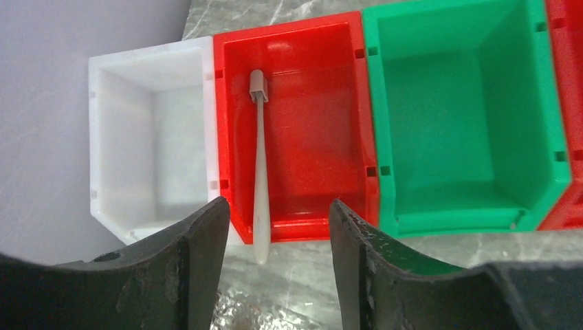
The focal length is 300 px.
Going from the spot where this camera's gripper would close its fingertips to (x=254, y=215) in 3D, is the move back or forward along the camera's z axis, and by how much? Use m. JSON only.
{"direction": "forward", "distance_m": 0.106}

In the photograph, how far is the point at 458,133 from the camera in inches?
10.62

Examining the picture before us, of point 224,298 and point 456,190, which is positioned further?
point 224,298

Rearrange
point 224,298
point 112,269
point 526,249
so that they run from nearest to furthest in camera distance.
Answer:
point 112,269 < point 526,249 < point 224,298

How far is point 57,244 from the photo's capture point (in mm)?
274

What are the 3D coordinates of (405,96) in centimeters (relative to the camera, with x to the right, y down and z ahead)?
(10.9, -6.6, 27.9)

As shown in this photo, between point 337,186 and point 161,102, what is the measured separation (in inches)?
8.47

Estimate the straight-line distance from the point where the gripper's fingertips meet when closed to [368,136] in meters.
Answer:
0.096

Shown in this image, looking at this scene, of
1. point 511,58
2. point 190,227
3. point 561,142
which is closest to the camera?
point 190,227

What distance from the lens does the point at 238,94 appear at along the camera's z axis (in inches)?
10.25

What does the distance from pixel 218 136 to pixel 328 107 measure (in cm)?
11.6

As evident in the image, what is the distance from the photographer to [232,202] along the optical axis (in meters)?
0.233

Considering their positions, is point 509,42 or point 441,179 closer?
point 509,42

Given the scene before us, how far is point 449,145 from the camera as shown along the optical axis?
0.889 feet

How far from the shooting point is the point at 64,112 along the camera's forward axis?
0.255m

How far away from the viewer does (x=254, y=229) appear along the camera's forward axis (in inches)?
9.90

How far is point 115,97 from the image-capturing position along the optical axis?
282 millimetres

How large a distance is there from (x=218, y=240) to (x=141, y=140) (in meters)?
0.238

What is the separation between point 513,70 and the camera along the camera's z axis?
8.52 inches

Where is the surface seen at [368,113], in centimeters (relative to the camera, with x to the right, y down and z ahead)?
(5.6, -3.9, 21.3)

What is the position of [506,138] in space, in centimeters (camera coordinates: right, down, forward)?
(17.3, -2.3, 23.6)

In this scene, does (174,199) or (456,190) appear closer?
(456,190)

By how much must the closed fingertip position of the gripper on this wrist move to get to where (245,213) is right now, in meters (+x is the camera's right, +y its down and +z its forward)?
(-0.033, 0.022, 0.104)

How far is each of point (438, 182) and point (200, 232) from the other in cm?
23.9

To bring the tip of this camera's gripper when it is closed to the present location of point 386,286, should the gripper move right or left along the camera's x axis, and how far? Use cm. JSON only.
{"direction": "right", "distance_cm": 2.5}

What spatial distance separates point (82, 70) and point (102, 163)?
0.282ft

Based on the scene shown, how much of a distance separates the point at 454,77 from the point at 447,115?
3.6cm
